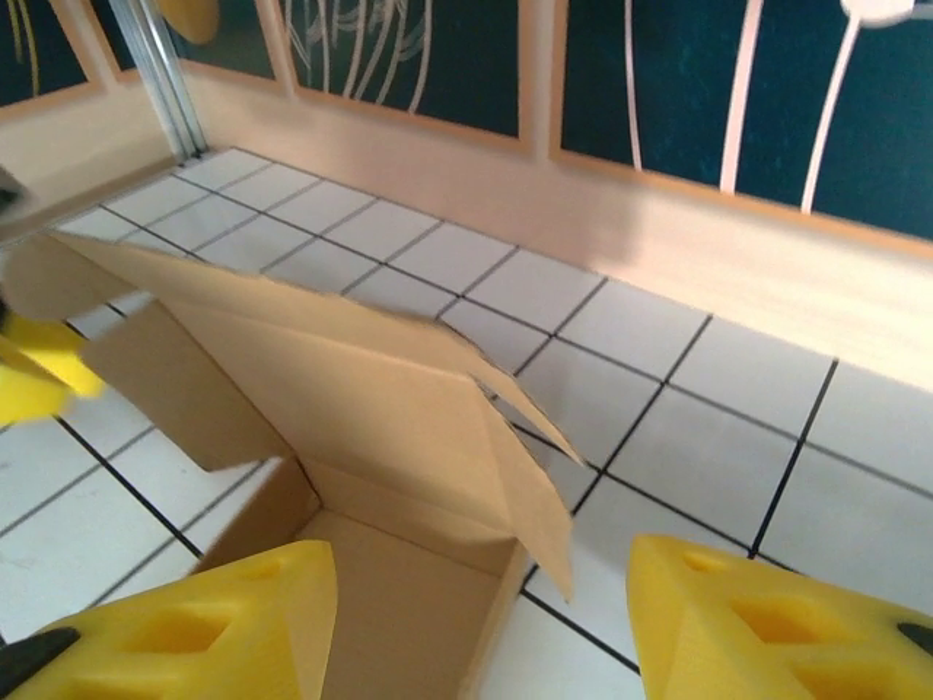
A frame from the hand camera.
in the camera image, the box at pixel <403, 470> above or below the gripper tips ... above
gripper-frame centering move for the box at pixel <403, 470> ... left by 3.4 cm, down by 10.7 cm
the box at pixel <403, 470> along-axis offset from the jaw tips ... 16.4 cm
